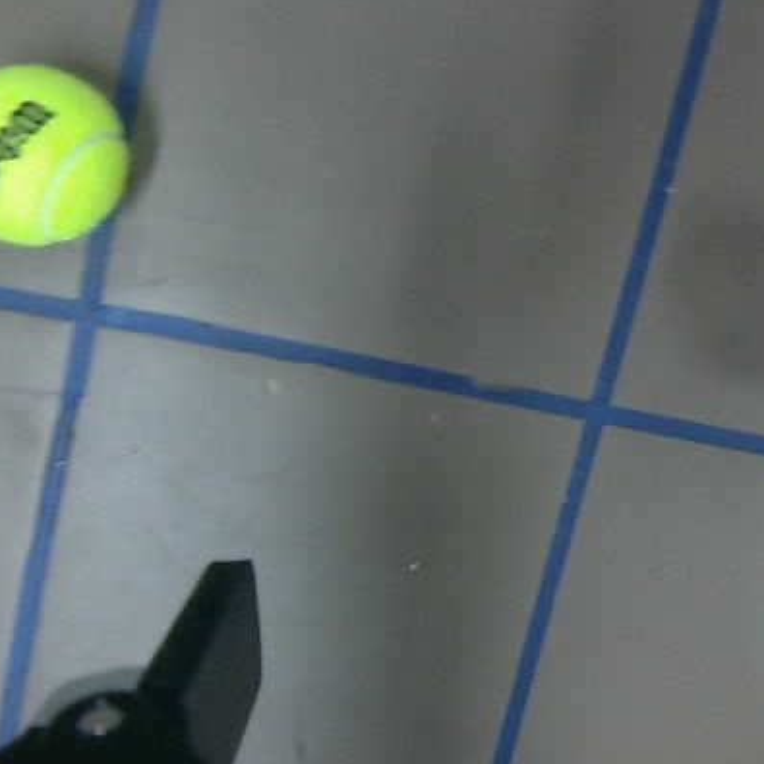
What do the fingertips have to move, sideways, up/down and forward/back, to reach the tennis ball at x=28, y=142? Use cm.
Travel 17.0 cm to the left, 8.1 cm up and 17.8 cm forward.
